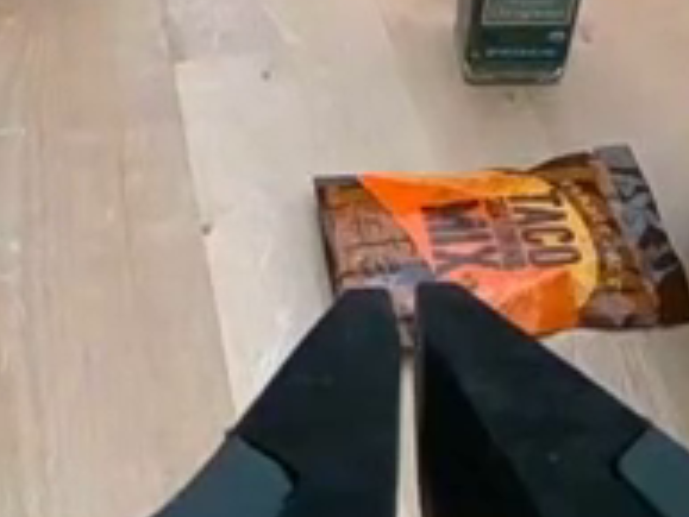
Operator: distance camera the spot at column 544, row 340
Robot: Looks like 40.1 centimetres.
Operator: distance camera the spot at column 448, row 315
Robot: Looks like 9.9 centimetres.
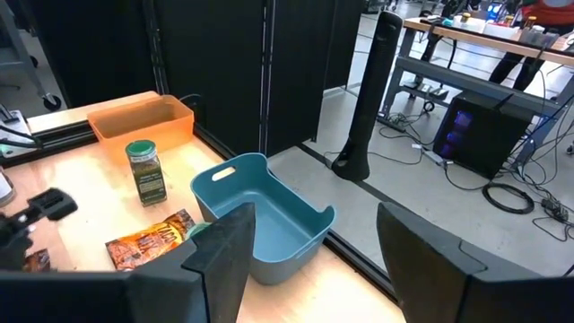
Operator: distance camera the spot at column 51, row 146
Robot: Looks like 57.8 centimetres.
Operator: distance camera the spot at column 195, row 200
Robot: Looks like 51.7 centimetres.
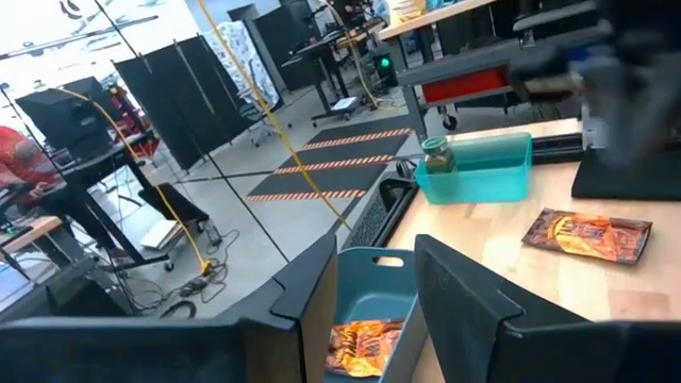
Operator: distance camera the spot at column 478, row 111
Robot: Looks like 310.1 centimetres.
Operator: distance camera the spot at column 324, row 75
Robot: Looks like 501.0 centimetres.
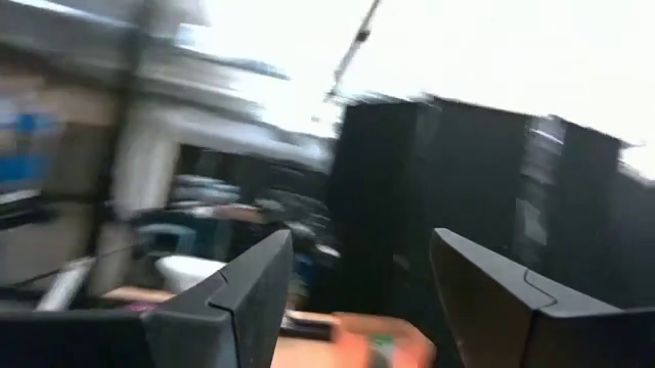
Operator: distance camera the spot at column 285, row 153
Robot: Looks like 403.3 centimetres.
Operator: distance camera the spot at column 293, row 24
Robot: Looks like 324.7 centimetres.
